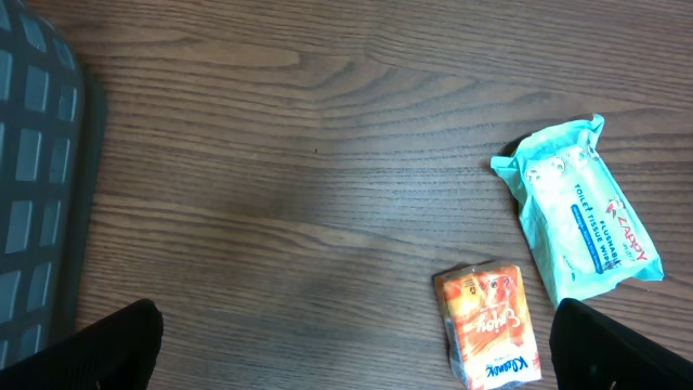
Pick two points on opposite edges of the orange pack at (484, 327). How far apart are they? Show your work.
Actual size ≈ 5.2 cm
Opposite edges: (448, 335), (530, 318)
Apparent size = √((530 − 448)² + (335 − 318)²) = 84 px
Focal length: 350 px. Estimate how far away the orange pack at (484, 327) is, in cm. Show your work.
Depth = focal length × actual size ÷ apparent size = 350 × 5.2 ÷ 84 = 21.7 cm
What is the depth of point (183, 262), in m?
0.25
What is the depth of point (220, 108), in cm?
25.3
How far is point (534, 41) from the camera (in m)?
0.26
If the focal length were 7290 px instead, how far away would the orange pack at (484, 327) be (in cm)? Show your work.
Depth = focal length × actual size ÷ apparent size = 7290 × 5.2 ÷ 84 = 451.3 cm
